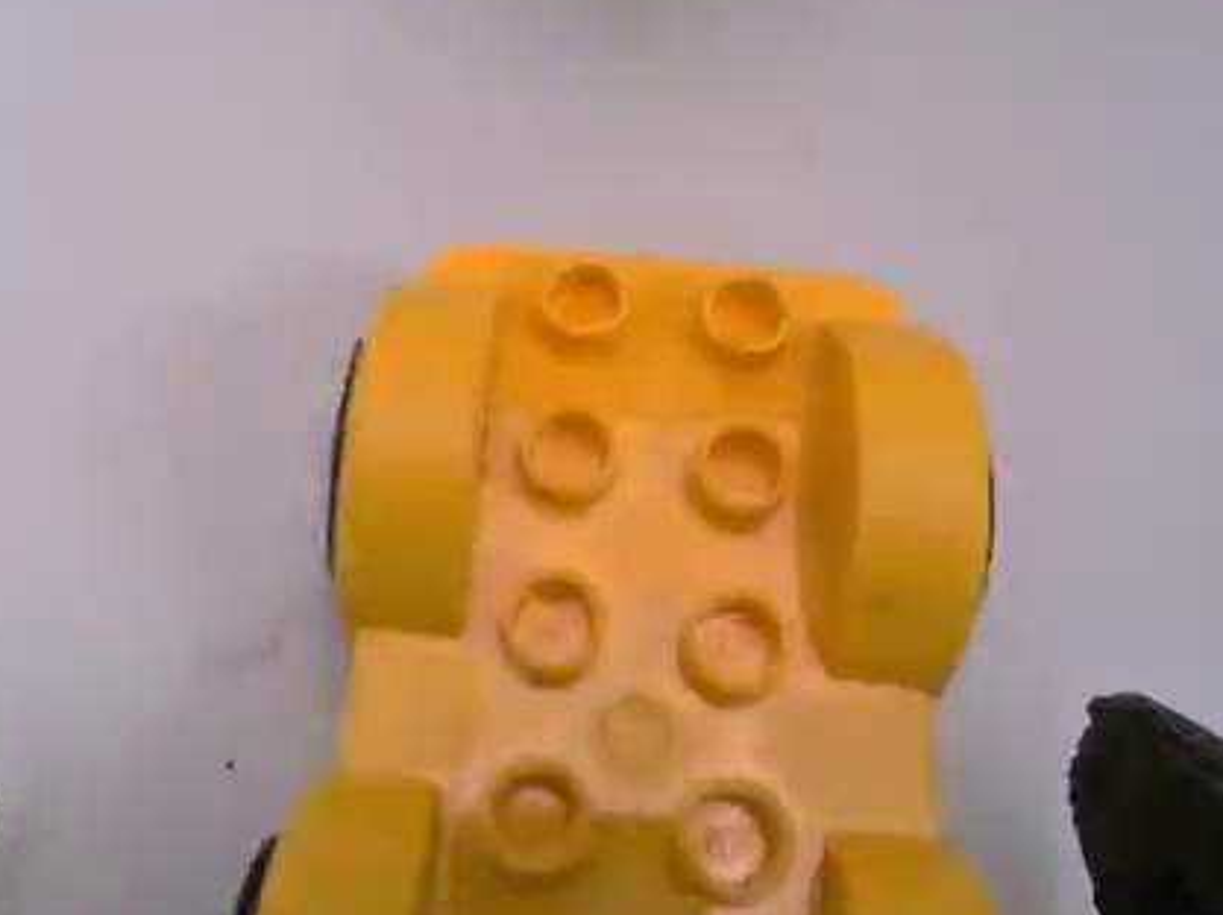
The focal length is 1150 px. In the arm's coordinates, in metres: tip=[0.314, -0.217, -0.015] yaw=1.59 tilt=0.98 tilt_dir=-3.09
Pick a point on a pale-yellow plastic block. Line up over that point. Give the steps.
Pale-yellow plastic block: pixel (661, 535)
Where the gripper would land: (527, 766)
Error right in the image ≈ 0.012 m
Error up in the image ≈ 0.020 m
Image right, in the arm's axes = (cos(yaw), sin(yaw)) = (cos(1.59), sin(1.59)) = (-0.019, 1.000)
Image up, in the arm's axes = (-sin(yaw), cos(yaw)) = (-1.000, -0.019)
Move = error right × image right + error up × image up = 0.012 × (-0.019, 1.000) + 0.020 × (-1.000, -0.019) = (-0.020, 0.012) m
Target = tip + move = (0.314, -0.217) + (-0.020, 0.012) = (0.294, -0.205) m
Distance to move = √((-0.020)² + 0.012²) = 0.023 m
Already lined up (within 0.02 m)? 0.023 ≥ 0.02, so no
